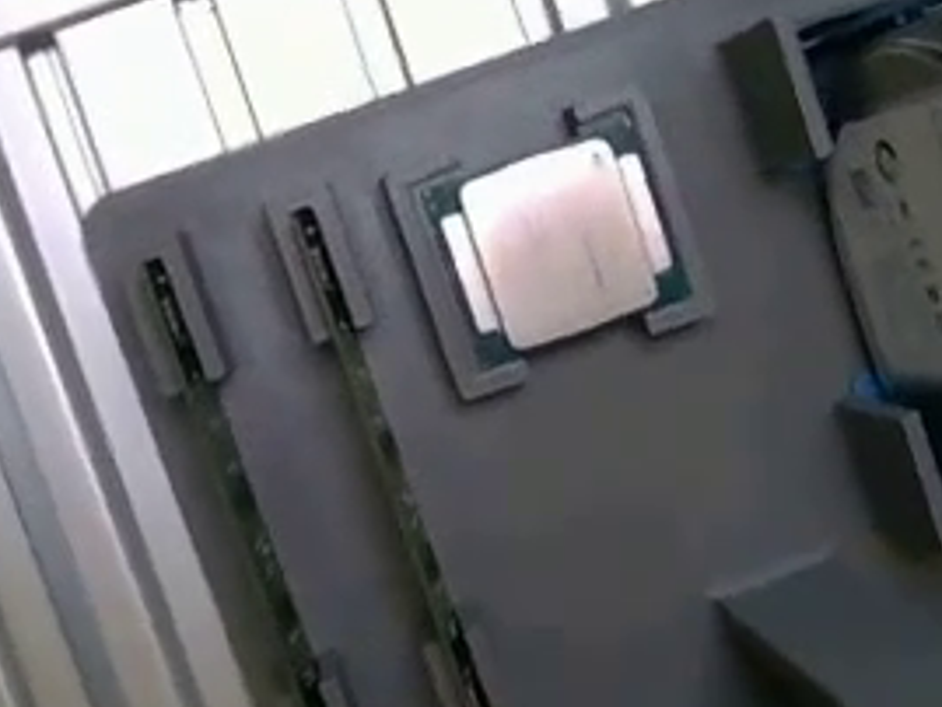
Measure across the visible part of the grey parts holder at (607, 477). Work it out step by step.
Actual span ≈ 17.0 cm
Edge pixels: (214, 580), (863, 356)
Span in the image = √((863 - 214)² + (580 - 356)²) = 687 px
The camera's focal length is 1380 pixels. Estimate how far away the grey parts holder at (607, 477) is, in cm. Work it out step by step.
Depth = focal length · actual span / span in the image = 1380 · 17.0 / 687 = 34.1 cm
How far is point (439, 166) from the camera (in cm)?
32.3
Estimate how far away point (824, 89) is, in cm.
31.1
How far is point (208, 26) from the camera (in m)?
0.34
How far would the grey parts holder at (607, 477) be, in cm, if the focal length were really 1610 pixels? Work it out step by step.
Depth = focal length · actual span / span in the image = 1610 · 17.0 / 687 = 39.8 cm
